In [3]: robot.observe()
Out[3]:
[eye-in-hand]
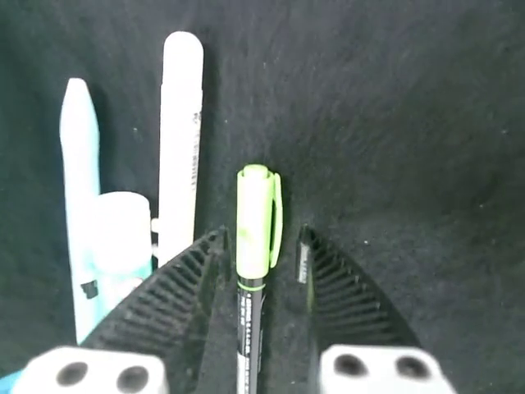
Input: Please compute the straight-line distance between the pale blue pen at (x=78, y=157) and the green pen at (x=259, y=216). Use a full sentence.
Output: distance from the pale blue pen at (x=78, y=157) to the green pen at (x=259, y=216) is roughly 6.4 cm
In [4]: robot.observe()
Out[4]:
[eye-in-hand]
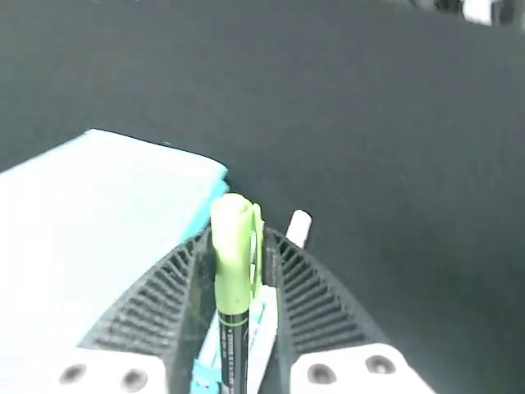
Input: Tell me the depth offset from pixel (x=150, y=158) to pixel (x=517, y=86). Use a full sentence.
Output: Relative to the camera, pixel (x=517, y=86) is deeper than pixel (x=150, y=158) by 4.7 cm.
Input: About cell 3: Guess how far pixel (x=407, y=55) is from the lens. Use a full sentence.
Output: Measured from the camera, pixel (x=407, y=55) is 11.4 cm away.
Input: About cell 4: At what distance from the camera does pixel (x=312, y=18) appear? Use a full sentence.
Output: The distance from the camera to pixel (x=312, y=18) is 39.1 cm.
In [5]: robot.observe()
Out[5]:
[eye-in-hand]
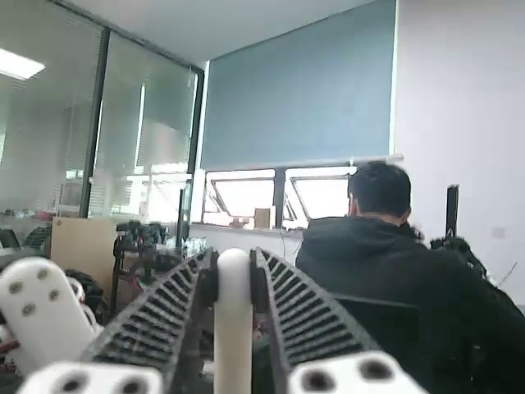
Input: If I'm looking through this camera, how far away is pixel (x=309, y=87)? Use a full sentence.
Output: Pixel (x=309, y=87) is at a depth of 285.8 cm.
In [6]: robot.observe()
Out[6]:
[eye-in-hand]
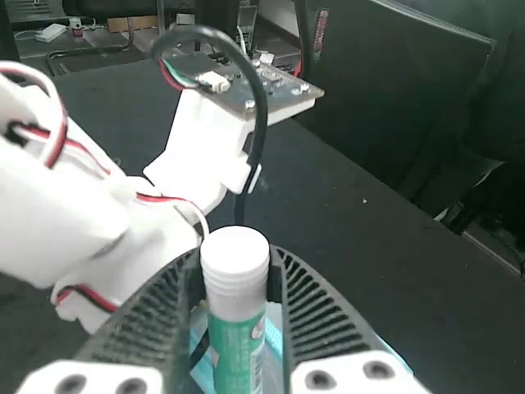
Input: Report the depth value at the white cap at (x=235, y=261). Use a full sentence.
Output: The picture puts the white cap at (x=235, y=261) at a depth of 11.4 cm.
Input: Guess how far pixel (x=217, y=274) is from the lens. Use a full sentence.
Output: Relative to the camera, pixel (x=217, y=274) sits at a depth of 11.2 cm.
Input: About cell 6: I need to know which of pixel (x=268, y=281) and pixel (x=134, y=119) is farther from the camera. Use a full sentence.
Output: Of pixel (x=268, y=281) and pixel (x=134, y=119), the one farther from the camera is pixel (x=134, y=119).
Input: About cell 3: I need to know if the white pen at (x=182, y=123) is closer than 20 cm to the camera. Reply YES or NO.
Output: YES.
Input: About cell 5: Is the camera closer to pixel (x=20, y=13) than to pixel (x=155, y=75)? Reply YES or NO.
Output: YES.
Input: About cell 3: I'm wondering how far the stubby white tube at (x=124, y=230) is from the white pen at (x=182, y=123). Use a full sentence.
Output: The actual distance between the white pen at (x=182, y=123) and the stubby white tube at (x=124, y=230) is close to 4.4 cm.
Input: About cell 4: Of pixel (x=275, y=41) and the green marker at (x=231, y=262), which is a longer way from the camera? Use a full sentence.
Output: Of pixel (x=275, y=41) and the green marker at (x=231, y=262), the one farther from the camera is pixel (x=275, y=41).
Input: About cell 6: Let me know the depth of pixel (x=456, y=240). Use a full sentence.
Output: Along the camera's viewing axis, pixel (x=456, y=240) is 44.3 cm out.
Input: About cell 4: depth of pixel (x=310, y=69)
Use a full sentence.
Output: From the look of it, pixel (x=310, y=69) is 36.7 cm from the camera.
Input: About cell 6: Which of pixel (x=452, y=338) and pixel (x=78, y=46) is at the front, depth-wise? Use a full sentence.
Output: For pixel (x=452, y=338) versus pixel (x=78, y=46), closer to the camera is pixel (x=452, y=338).
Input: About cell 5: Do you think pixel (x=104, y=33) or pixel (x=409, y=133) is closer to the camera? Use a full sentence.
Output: Of pixel (x=104, y=33) and pixel (x=409, y=133), the shallower in depth is pixel (x=409, y=133).
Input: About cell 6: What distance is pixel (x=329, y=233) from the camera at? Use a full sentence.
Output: In camera coordinates, pixel (x=329, y=233) has a depth of 41.9 cm.
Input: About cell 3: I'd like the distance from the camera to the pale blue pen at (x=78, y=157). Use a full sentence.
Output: The pale blue pen at (x=78, y=157) is at a depth of 12.6 cm.
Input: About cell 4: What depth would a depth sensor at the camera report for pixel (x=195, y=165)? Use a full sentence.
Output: The depth of pixel (x=195, y=165) is 30.7 cm.
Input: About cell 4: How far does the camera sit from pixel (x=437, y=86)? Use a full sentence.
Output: The estimated depth of pixel (x=437, y=86) from the camera is 35.8 cm.
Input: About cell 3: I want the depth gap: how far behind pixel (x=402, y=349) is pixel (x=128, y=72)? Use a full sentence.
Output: Pixel (x=128, y=72) is more remote from the camera than pixel (x=402, y=349) by 3.8 cm.
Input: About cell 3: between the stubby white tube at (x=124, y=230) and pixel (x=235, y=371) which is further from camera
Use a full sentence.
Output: Out of the stubby white tube at (x=124, y=230) and pixel (x=235, y=371), the one further from the camera is pixel (x=235, y=371).
